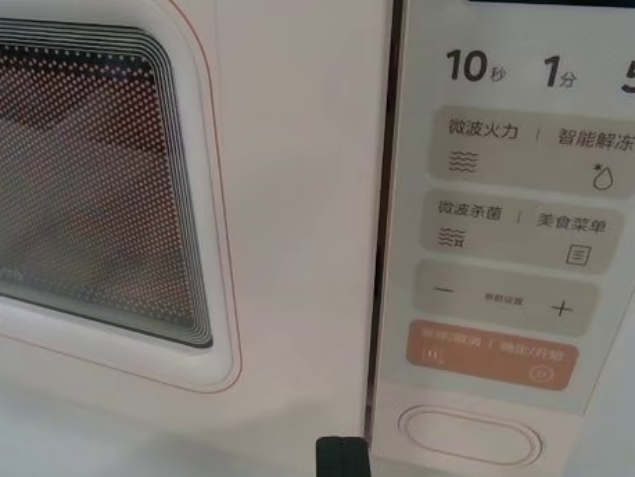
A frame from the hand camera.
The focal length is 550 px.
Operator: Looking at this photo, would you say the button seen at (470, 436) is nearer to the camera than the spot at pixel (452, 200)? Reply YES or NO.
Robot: NO
